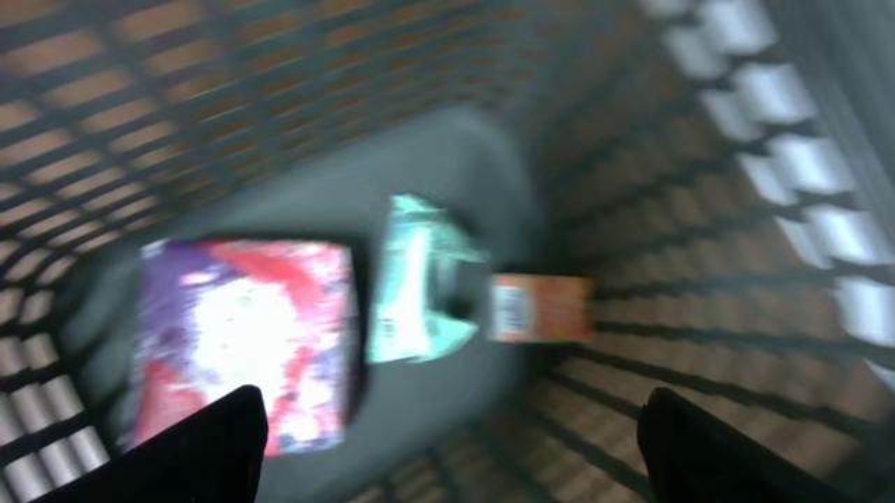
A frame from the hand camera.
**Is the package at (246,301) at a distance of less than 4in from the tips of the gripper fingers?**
No

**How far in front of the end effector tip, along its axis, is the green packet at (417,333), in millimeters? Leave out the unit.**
189

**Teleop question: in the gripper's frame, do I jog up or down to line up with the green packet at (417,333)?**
down

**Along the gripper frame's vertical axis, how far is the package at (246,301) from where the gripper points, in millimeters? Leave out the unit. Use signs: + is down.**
76

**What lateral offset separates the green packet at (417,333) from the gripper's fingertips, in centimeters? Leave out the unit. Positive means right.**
-2.3

